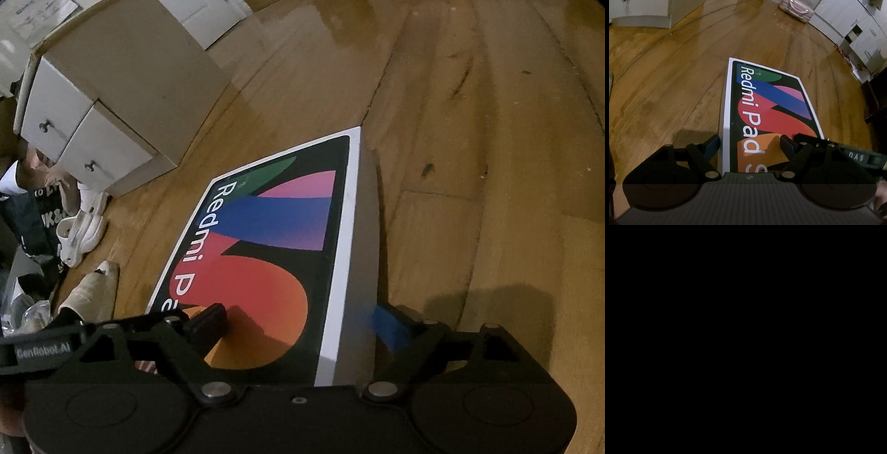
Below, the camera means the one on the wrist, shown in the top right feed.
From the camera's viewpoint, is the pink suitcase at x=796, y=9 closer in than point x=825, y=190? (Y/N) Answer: N
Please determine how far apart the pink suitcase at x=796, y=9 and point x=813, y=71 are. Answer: 64.4 cm
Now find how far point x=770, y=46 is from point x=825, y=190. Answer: 42.9 cm
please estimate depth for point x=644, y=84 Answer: 18.3 cm
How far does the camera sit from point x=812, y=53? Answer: 52.3 cm
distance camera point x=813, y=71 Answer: 43.1 cm
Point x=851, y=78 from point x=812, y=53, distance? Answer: 43.4 cm
